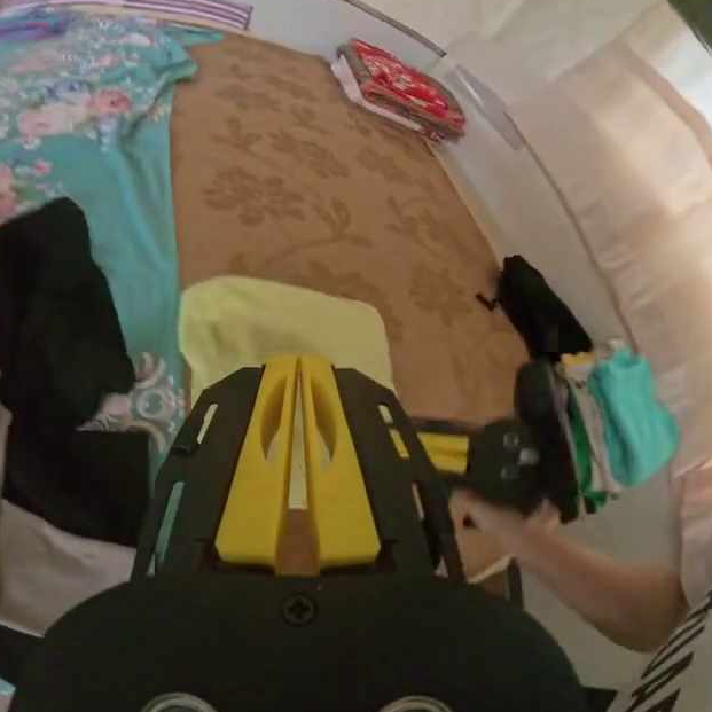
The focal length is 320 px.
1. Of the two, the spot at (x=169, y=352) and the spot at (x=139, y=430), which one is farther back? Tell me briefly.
The spot at (x=169, y=352) is more distant.
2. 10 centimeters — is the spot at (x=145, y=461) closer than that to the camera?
no
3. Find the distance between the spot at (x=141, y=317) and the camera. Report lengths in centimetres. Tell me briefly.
Roughly 33.1 centimeters from the viewpoint.
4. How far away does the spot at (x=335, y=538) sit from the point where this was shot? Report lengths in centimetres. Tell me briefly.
Maybe 6.3 centimeters.
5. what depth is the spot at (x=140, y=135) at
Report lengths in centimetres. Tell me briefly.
Somewhere near 42.2 centimeters.
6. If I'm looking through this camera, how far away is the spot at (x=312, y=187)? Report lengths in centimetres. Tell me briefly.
The depth is 61.4 centimeters.
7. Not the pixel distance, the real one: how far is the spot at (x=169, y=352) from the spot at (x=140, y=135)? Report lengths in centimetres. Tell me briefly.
44.3 centimeters or so.
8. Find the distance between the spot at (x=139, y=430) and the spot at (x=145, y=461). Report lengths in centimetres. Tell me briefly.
Around 3.6 centimeters.
